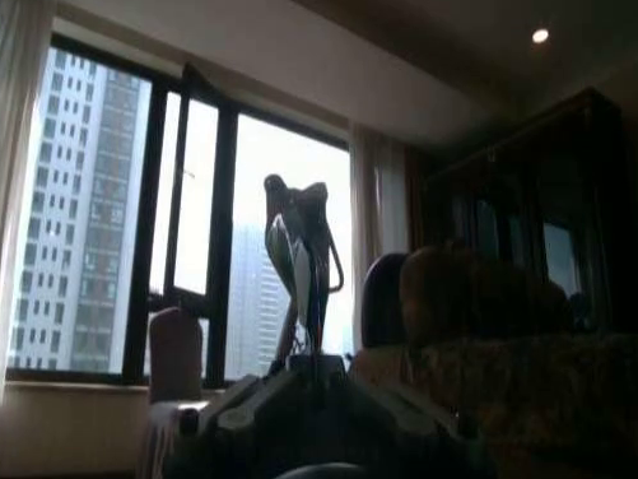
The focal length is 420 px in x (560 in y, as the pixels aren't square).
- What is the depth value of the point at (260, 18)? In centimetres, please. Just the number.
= 280.5
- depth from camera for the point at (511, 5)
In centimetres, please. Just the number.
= 289.2
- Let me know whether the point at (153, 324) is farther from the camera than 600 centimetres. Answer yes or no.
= No.
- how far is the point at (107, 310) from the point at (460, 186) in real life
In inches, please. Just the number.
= 120.0
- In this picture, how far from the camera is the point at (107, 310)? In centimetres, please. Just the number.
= 279.2
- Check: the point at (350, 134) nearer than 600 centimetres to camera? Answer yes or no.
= Yes.
